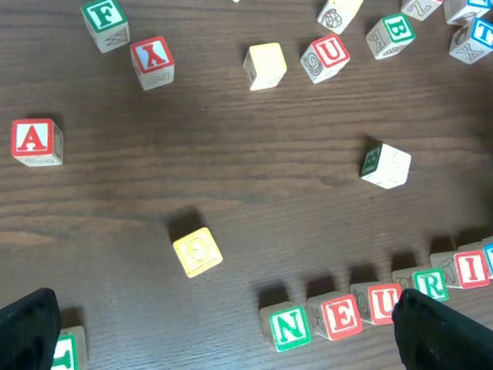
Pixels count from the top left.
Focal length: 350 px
Prompt: Which sideways nudge to the yellow cube @ (x=265, y=67) is the risky one with the blue-faced cube @ (x=474, y=40) nearby, left or right from the camera's view? Format: JSON
Response: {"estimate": "right"}

Prompt: With y measured upward from the image's bottom edge, which of the green-faced block @ (x=291, y=334) or the yellow-faced cube @ (x=198, y=253) comes first when sorting by y descending? Format: JSON
Response: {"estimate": "the yellow-faced cube"}

Prompt: Reading the image line by line, starting at the top like a page of text, which of the green-faced block @ (x=291, y=334) or the yellow cube @ (x=265, y=67) comes earlier? Format: JSON
Response: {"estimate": "the yellow cube"}

Prompt: Splitting the picture with one vertical line so the green-faced block @ (x=291, y=334) and the blue-faced cube @ (x=474, y=40) land on different sides, which side gets the blue-faced cube @ (x=474, y=40): left or right? Format: JSON
Response: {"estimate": "right"}

Prompt: A horizontal line sweeps up the photo from the bottom edge. Which of the blue-faced cube @ (x=474, y=40) or the yellow-faced cube @ (x=198, y=253) does it touch first? Format: JSON
Response: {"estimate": "the yellow-faced cube"}

Prompt: Going straight to the yellow-faced cube @ (x=198, y=253) from the green-faced block @ (x=291, y=334), does the wrist move toward the image's right or left side? Format: JSON
Response: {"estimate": "left"}

